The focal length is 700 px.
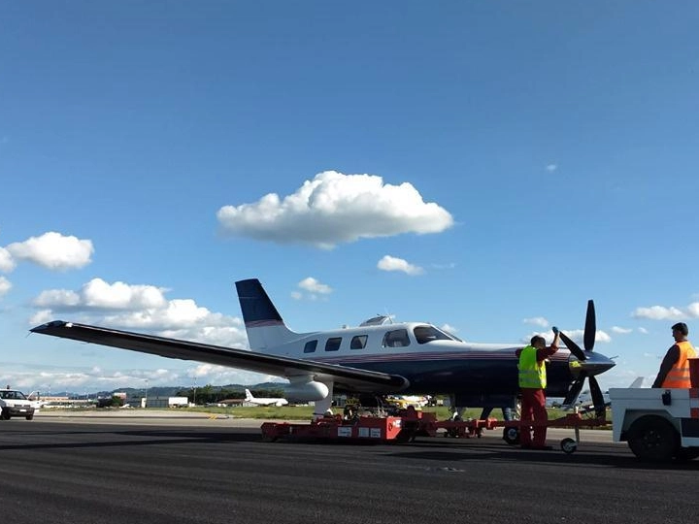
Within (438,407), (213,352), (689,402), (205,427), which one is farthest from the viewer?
(438,407)

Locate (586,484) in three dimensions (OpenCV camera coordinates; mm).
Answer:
(2492, 2342, 7167)

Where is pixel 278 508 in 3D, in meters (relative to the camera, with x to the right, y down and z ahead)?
(-0.62, 2.17, 6.15)

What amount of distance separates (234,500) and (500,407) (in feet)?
34.5

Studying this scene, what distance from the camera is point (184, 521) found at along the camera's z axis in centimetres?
564

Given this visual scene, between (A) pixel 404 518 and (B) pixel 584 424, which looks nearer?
(A) pixel 404 518

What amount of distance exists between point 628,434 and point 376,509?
5.41 metres

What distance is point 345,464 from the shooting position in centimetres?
983

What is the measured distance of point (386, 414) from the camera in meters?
16.6

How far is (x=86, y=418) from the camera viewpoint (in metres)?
40.0

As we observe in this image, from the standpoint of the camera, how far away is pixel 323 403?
1726cm

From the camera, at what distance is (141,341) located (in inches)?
605

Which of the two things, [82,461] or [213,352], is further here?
[213,352]

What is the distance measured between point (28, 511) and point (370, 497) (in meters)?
3.06

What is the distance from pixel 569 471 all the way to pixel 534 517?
11.2ft

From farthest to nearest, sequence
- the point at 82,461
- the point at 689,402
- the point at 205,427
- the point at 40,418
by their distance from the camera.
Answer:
the point at 40,418, the point at 205,427, the point at 82,461, the point at 689,402

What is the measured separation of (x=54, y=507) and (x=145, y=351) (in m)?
10.2

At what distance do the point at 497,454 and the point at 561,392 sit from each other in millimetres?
3796

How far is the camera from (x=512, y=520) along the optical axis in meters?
5.28

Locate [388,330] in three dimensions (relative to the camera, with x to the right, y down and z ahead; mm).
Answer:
(1031, 1787, 18080)

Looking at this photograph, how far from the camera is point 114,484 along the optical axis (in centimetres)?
810

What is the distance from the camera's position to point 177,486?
7.77 m

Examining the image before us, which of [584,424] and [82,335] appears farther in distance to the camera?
[82,335]
